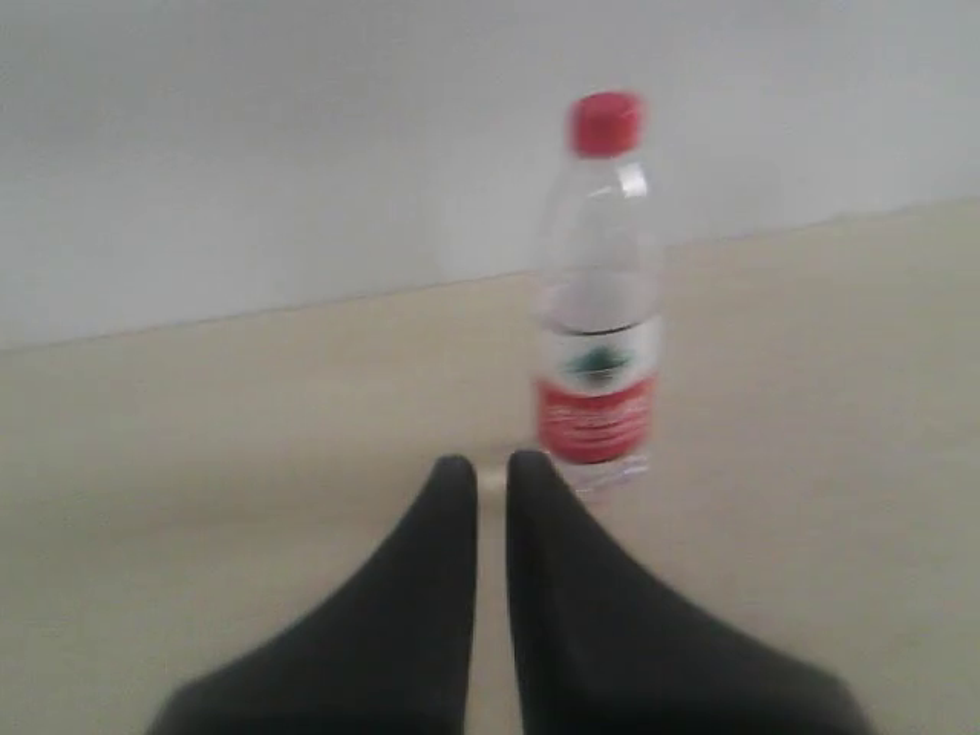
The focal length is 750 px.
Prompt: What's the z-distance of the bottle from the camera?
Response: Estimated at 14.5 in.

